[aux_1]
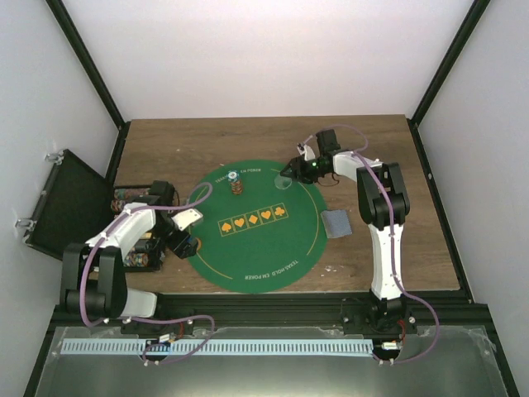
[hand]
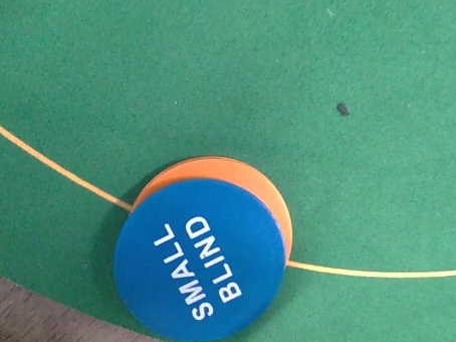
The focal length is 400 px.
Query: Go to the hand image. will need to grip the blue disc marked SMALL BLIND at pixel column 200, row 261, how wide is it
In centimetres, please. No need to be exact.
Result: To fit around the blue disc marked SMALL BLIND at pixel column 200, row 261, the fingers should spread 5 centimeters.
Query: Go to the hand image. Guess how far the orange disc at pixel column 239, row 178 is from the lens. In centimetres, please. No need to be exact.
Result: Seen from the camera, the orange disc at pixel column 239, row 178 lies at a depth of 11 centimeters.
